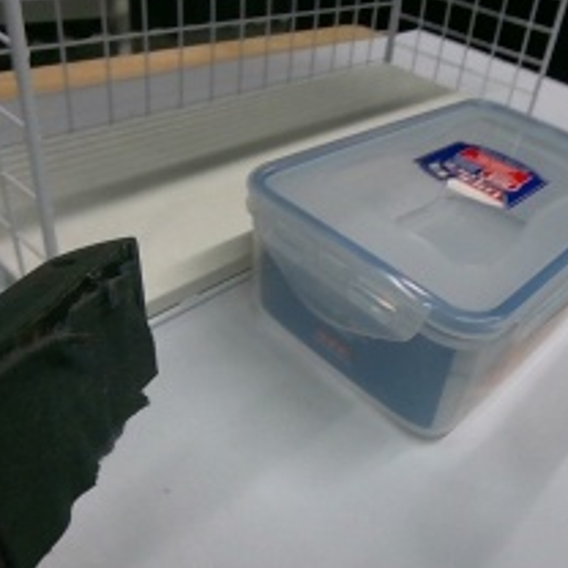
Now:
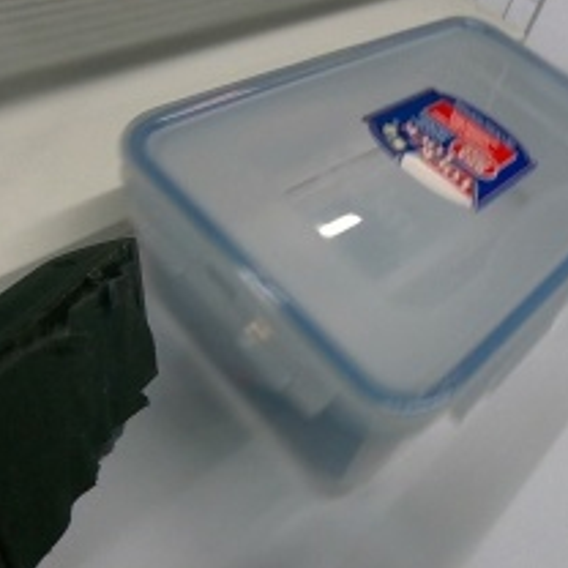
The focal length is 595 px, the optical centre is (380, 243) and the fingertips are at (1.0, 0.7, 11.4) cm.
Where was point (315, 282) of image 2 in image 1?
[398, 252]
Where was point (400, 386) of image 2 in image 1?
[471, 308]
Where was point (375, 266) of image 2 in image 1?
[440, 242]
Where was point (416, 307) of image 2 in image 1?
[475, 265]
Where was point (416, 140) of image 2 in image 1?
[455, 171]
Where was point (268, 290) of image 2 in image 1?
[366, 256]
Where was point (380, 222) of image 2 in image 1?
[439, 218]
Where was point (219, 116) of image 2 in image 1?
[311, 164]
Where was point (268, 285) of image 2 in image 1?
[366, 253]
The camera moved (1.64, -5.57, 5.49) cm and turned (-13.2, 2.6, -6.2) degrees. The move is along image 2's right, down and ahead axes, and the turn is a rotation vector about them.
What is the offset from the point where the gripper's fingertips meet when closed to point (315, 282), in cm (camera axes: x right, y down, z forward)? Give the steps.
Match in image 1: (398, 252)
Lens distortion: small
With the camera's turn undone = (398, 252) rotated by (13.2, -2.6, 6.2) degrees = (377, 114)
Disparity in y = 114 − 282 = -168 px
Pixels from centre = 114 − 243 = -129 px
Depth = (focal length × move down − pixels from centre × move ahead) / disparity = (595 × (-5.57) − (-129) × 5.49) / (-168) = (-3314.15 − (-708.21)) / (-168) = -2605.94 / (-168) = 15.5 cm
Right of the camera = (x − centre x) × depth / focal length = (315 − 380) × 15.5 / 595 = -1.7 cm
Down from the camera = (y − centre y) × depth / focal length = (282 − 243) × 15.5 / 595 = 1.0 cm
Offset = (right, down, depth) − fingertips = (-1.7, 1.0, 15.5) − (1.0, 0.7, 11.4) = (-2.7, 0.3, 4.1) cm
Between the fingers? no
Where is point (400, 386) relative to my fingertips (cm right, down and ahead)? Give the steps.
Match in image 1: (471, 308)
Lens distortion: small
With the camera's turn undone = (471, 308) rotated by (13.2, -2.6, 6.2) degrees = (443, 179)
Disparity in y = 179 − 386 = -207 px
Pixels from centre = 179 − 243 = -64 px
Depth = (focal length × move down − pixels from centre × move ahead) / disparity = (595 × (-5.57) − (-64) × 5.49) / (-207) = (-3314.15 − (-351.36)) / (-207) = -2962.79 / (-207) = 14.3 cm
Right of the camera = (x − centre x) × depth / focal length = (400 − 380) × 14.3 / 595 = 0.5 cm
Down from the camera = (y − centre y) × depth / focal length = (386 − 243) × 14.3 / 595 = 3.4 cm
Offset = (right, down, depth) − fingertips = (0.5, 3.4, 14.3) − (1.0, 0.7, 11.4) = (-0.5, 2.7, 2.9) cm
Between the fingers? no
